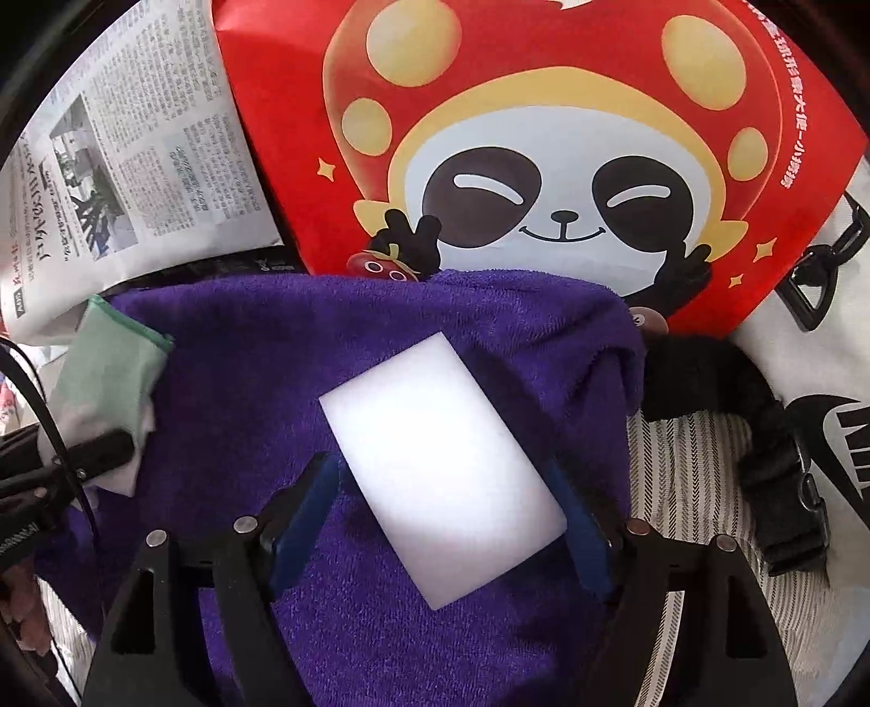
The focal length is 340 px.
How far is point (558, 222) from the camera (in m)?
0.099
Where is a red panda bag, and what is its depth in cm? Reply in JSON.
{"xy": [544, 163], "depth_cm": 8.3}
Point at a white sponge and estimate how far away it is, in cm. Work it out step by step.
Position in the image: (441, 473)
Endpoints: (371, 509), (508, 428)
Size in the image = sqrt((508 - 371)^2 + (509 - 428)^2) = 159 px
Real size ≈ 4.9 cm
Depth = focal length * real size / size in the image = 340 * 4.9 / 159 = 10.5 cm
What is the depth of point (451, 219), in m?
0.107
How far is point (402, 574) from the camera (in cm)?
10.9
